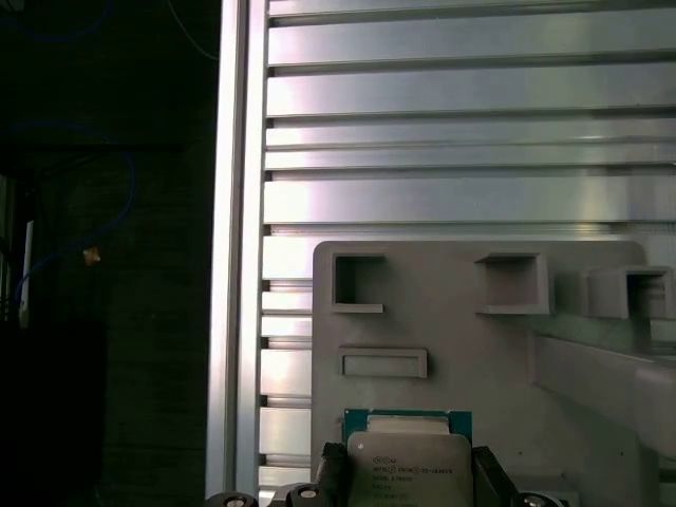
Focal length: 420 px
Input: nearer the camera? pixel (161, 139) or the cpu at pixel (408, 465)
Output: the cpu at pixel (408, 465)
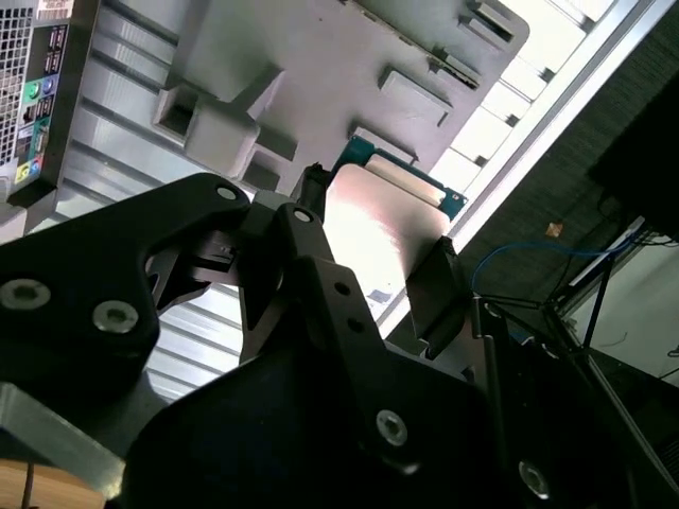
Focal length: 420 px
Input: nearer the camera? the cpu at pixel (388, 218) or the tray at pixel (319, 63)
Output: the cpu
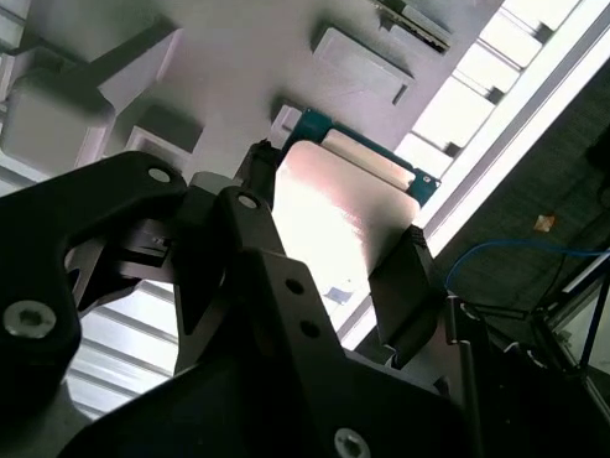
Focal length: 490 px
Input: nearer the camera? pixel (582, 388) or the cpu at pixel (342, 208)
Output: pixel (582, 388)
